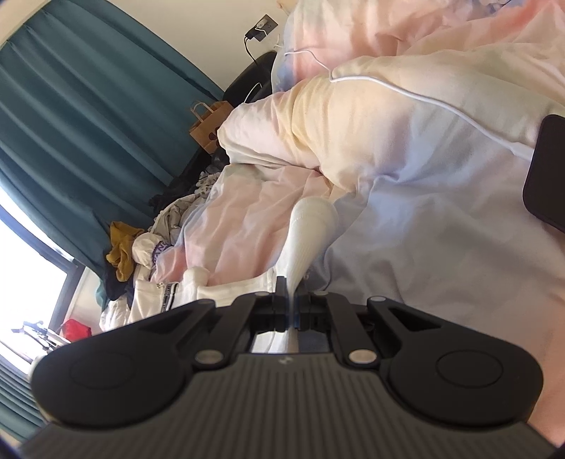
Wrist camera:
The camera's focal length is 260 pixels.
Operator: From where this photo was taken, how far away is point <162, 195>? Answer in mm. Tell me briefly.
Robot: The depth at point <162, 195> is 1177 millimetres.
Operator: How far away does point <260, 91> sit from the point where this was shot? Answer in mm. Tell me briefly.
Robot: Along the camera's viewing axis, point <260, 91> is 1037 millimetres out.
Operator: Where in the image do you see a paper bag, and how far from the camera (in mm)?
Robot: <208, 127>, 1333 millimetres
Operator: Roughly how far is the teal curtains seen at <71, 123> from point <493, 79> in the actual scene? Answer in mm. Answer in a sentence.
Robot: The 3D distance between the teal curtains seen at <71, 123> and point <493, 79> comes to 1775 millimetres.
Operator: Find the duvet. Give the pixel, then the depth in mm.
Robot: <405, 141>, 215 millimetres
